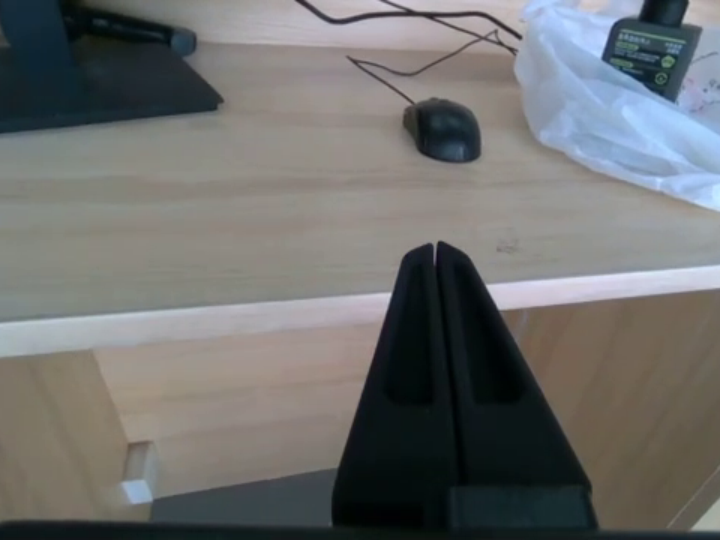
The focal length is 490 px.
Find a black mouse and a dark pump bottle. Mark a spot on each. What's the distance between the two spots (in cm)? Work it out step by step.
Black mouse: pixel (444, 128), depth ≈ 37.6 cm
Dark pump bottle: pixel (653, 54), depth ≈ 39.6 cm
Offset across the image ≈ 18.9 cm
Depth offset = 39.6 - 37.6 = 2.0 cm
Distance = √(offset across the image² + depth offset²) = √(18.9² + 2.0²) = 19.0 cm
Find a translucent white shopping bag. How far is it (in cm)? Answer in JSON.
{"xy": [701, 122], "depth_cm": 34.1}
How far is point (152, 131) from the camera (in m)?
0.375
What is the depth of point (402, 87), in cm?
51.3
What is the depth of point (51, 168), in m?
0.315
